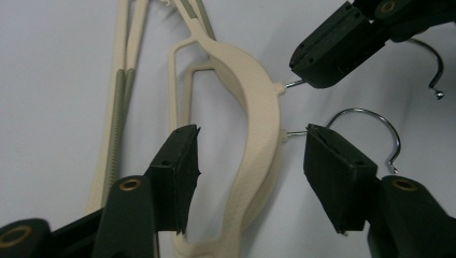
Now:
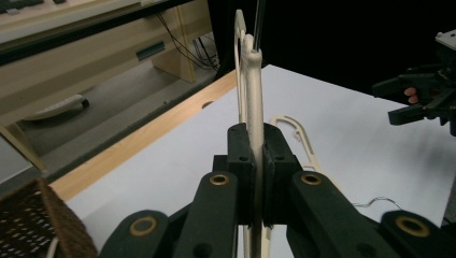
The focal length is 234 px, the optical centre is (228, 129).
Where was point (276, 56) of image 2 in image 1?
out of view
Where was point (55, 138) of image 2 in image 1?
out of view
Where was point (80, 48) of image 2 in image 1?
out of view
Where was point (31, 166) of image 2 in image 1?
out of view
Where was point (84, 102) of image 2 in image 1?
out of view
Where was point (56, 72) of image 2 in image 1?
out of view
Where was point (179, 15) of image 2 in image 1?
out of view
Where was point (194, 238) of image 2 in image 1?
on the gripper
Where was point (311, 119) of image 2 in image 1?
out of view
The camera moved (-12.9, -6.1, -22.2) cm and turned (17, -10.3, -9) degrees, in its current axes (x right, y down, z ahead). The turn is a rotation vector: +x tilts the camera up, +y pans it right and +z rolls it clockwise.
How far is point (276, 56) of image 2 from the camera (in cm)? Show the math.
Same point in image 1: out of view, so can't triangulate
Depth ≈ 137.8 cm
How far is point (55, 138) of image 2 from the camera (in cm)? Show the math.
Same point in image 1: out of view, so can't triangulate
Depth ≈ 153.7 cm
